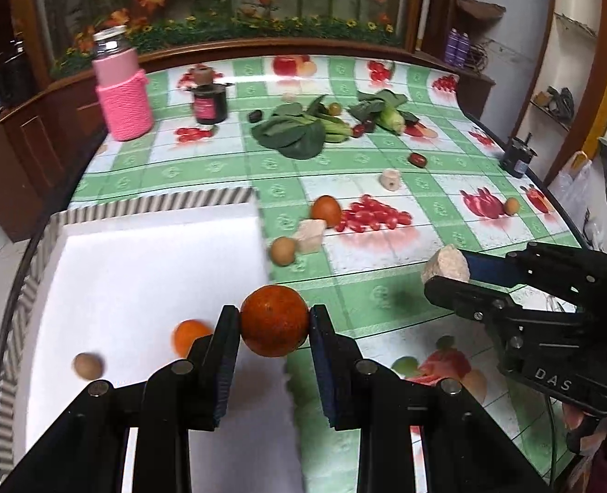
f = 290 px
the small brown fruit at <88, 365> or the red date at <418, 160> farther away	The red date
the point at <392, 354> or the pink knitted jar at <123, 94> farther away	The pink knitted jar at <123, 94>
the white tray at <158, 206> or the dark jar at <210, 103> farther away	The dark jar
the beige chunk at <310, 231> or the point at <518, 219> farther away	The point at <518, 219>
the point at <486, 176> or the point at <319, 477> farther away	The point at <486, 176>
